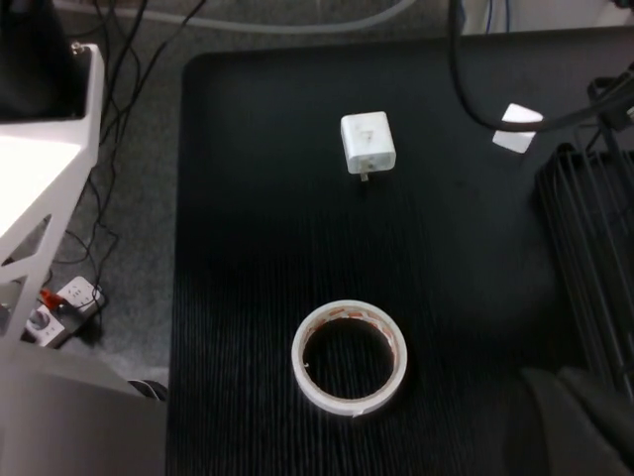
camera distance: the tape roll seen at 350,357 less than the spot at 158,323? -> yes
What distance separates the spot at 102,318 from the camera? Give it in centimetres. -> 125.3
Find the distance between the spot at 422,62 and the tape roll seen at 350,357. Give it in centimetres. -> 35.2
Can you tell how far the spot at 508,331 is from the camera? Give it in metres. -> 0.517
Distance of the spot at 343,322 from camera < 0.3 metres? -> no
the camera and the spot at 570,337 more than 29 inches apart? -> no
